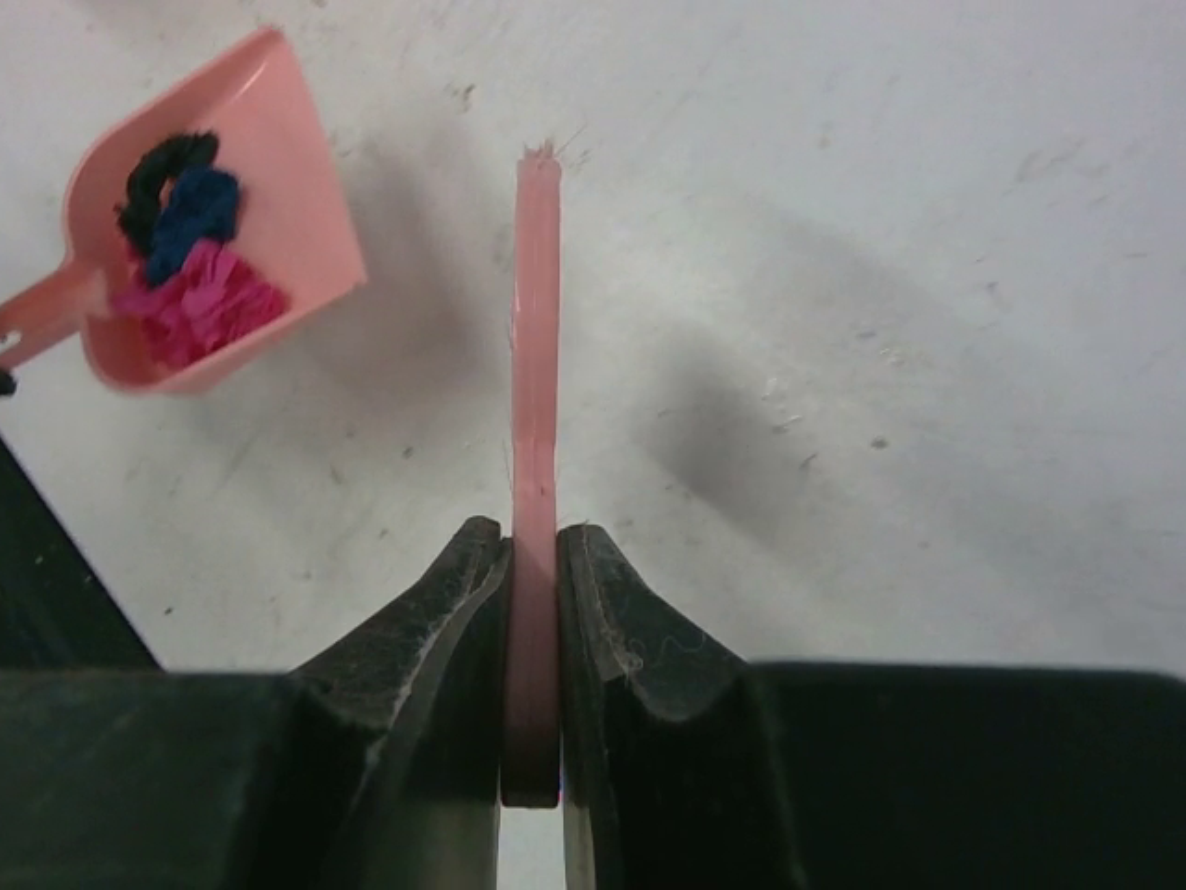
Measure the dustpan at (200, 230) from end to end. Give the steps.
Real size ≈ 17.8 cm
Opposite edges: (2, 367), (326, 144)
Size in the image = sqrt((326 - 2)^2 + (367 - 144)^2) = 393 px
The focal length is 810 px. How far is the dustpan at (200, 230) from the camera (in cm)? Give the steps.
Depth = focal length * real size / size in the image = 810 * 17.8 / 393 = 36.7 cm
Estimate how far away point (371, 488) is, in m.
0.41
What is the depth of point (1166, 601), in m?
0.28
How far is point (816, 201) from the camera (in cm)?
34.4
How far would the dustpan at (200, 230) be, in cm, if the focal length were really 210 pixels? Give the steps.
Depth = focal length * real size / size in the image = 210 * 17.8 / 393 = 9.5 cm
